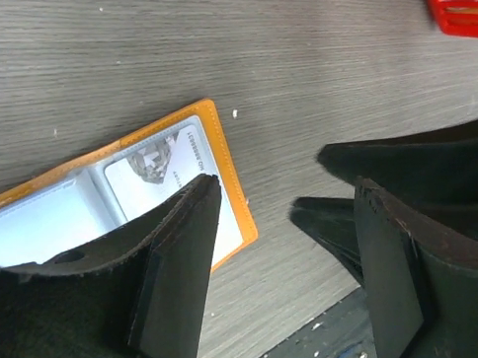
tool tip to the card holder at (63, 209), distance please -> 107 millimeters.
